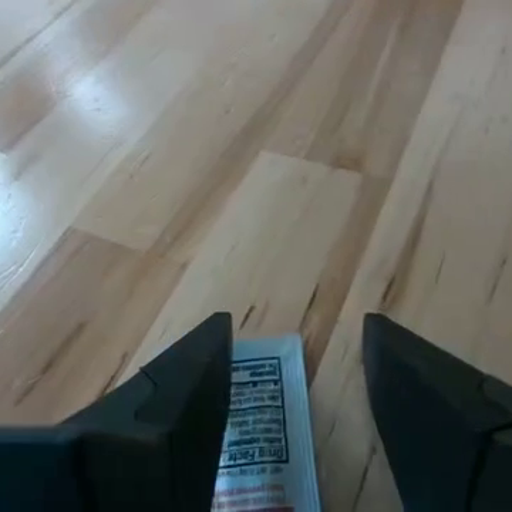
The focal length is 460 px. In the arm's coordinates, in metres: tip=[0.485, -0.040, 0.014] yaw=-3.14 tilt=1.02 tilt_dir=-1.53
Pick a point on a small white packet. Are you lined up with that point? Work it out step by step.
Small white packet: at (262, 435)
Spot straight below the gripper: (304, 347)
Gap right in the image: about -0.011 m
Gap up in the image: about -0.021 m
Image right, in the arm's axes = (cos(yaw), sin(yaw)) = (cos(-3.14), sin(-3.14)) = (-1.000, -0.002)
Image up, in the arm's axes = (-sin(yaw), cos(yaw)) = (0.002, -1.000)
Move = gap right * image right + gap up * image up = -0.011 * (-1.000, -0.002) + (-0.021) * (0.002, -1.000) = (0.011, 0.021) m
New position = tip + move = (0.485, -0.040) + (0.011, 0.021) = (0.496, -0.019) m
Distance to move = sqrt(0.011^2 + 0.021^2) = 0.024 m
Lined up (within 0.02 m)? 0.024 >= 0.02, so no
